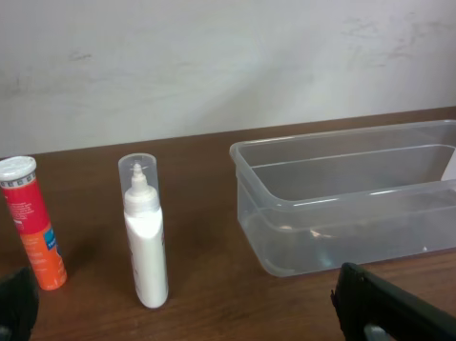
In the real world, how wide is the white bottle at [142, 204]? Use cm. 2.8
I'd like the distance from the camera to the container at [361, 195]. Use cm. 26.8
